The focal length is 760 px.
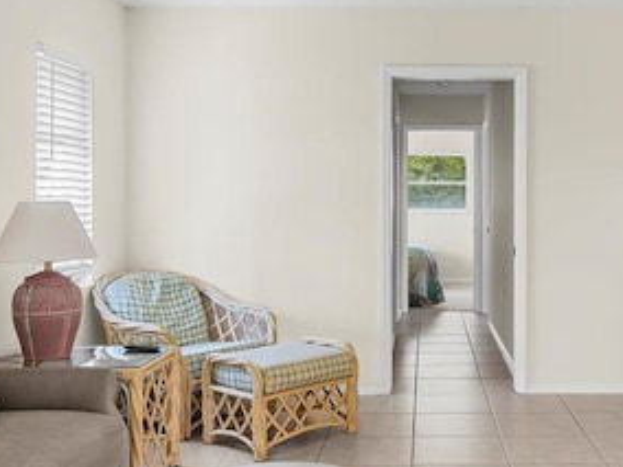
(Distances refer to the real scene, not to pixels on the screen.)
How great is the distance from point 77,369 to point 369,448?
1.60 meters

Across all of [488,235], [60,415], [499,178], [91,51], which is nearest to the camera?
[60,415]

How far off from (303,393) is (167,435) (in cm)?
74

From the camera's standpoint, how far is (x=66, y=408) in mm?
3153

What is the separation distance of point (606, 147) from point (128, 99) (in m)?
3.18

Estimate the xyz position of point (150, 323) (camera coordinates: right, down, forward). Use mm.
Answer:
(-904, 516, 4636)

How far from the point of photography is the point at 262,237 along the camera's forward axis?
516 cm

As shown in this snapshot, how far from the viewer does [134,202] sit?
5270 mm

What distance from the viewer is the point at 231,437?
14.2ft

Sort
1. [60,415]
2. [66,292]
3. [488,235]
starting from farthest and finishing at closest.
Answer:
[488,235] > [66,292] > [60,415]

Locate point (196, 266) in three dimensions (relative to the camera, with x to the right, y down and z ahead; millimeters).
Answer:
(-730, 213, 5218)

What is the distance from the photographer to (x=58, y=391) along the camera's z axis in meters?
3.17

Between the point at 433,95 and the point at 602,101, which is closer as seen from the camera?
the point at 602,101

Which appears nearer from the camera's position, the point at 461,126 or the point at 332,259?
the point at 332,259

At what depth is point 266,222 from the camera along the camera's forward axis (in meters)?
5.15

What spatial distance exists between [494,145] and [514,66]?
2225 mm

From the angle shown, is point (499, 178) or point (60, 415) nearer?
point (60, 415)

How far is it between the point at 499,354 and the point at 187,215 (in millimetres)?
2829

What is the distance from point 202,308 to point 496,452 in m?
2.04

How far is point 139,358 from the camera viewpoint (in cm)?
365

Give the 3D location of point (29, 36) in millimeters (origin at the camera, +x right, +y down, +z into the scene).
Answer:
(-1390, -999, 4094)

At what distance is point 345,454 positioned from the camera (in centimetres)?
397

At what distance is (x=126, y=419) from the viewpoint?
338 centimetres
